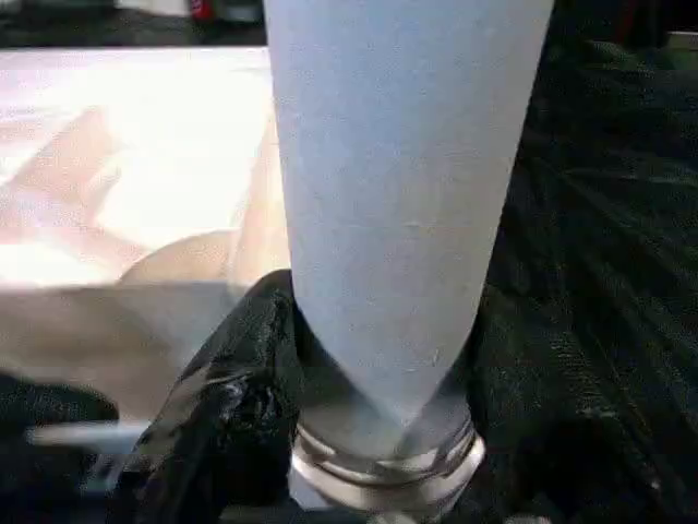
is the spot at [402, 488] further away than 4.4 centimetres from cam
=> Yes
